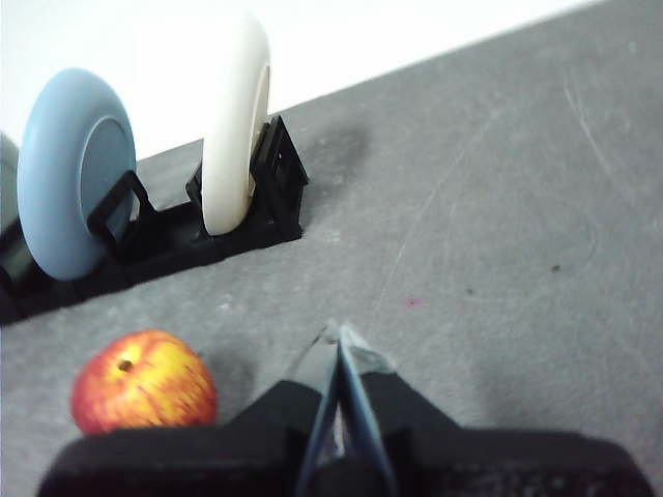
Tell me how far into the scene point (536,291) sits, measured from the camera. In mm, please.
The camera is 281 millimeters from point (536,291).
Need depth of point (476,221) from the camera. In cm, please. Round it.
35 centimeters.
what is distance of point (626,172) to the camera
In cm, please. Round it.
Somewhere near 34 centimeters.
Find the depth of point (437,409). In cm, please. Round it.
Somewhere near 8 centimeters.
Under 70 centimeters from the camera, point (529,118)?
Yes
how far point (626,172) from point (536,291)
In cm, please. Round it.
I'd say 13 centimeters.
